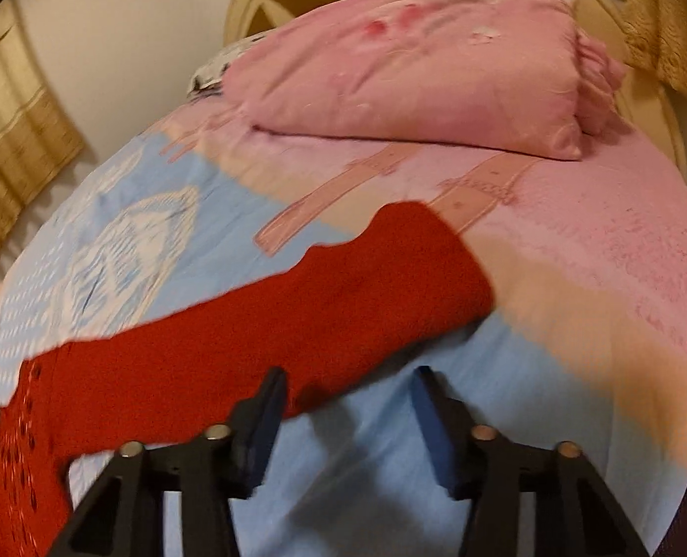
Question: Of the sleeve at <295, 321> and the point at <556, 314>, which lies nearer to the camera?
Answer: the point at <556, 314>

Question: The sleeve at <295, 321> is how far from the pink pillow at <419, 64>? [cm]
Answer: 24.3 centimeters

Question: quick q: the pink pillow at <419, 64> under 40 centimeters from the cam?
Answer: yes

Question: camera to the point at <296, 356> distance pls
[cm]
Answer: 16.2 centimeters

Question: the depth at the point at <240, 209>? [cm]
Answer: 30.9 centimeters

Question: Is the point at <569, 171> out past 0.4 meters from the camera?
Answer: no

